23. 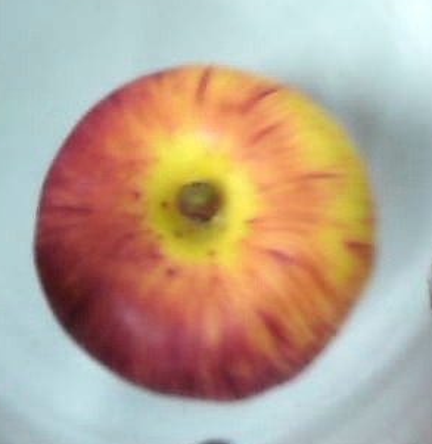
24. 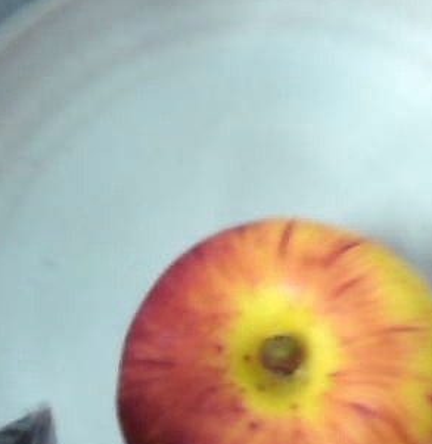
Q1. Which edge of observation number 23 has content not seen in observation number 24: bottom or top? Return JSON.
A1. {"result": "bottom"}

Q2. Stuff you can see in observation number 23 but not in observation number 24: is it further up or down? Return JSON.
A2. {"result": "down"}

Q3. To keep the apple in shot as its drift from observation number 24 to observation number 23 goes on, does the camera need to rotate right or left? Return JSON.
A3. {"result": "left"}

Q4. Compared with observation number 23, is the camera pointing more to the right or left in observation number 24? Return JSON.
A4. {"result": "left"}

